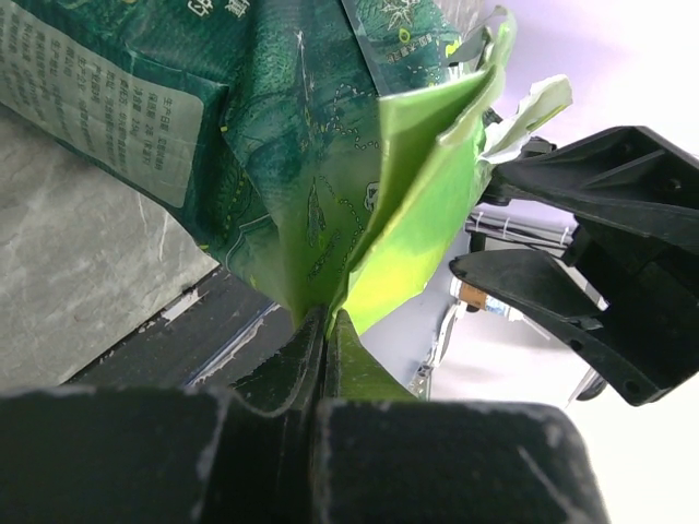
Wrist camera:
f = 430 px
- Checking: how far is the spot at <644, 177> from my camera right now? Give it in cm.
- Roughly 18.9 cm.
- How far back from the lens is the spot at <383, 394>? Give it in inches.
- Roughly 3.0 in.
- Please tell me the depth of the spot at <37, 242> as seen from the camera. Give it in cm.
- It's about 19.6 cm away.
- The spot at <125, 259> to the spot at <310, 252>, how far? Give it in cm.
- roughly 14.3 cm
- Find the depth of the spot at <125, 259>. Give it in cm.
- Maybe 23.6 cm.
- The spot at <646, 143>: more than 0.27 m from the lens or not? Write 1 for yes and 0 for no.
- 0
